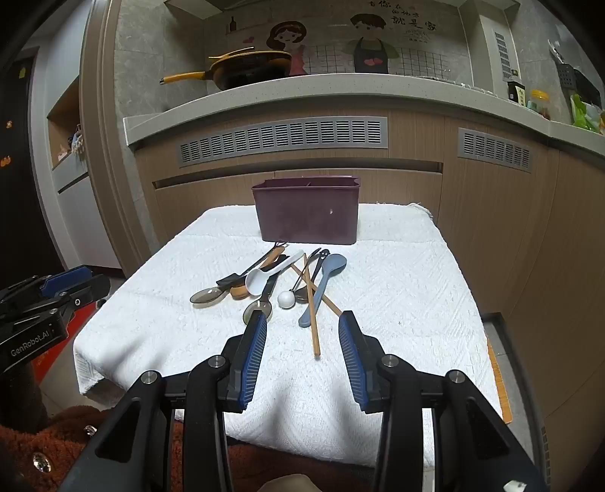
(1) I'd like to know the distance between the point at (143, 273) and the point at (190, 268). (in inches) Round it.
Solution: 4 in
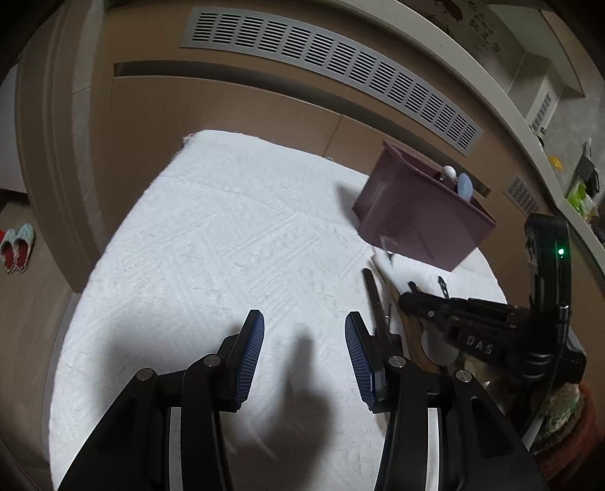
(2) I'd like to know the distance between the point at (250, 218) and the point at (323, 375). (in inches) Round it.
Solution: 6 in
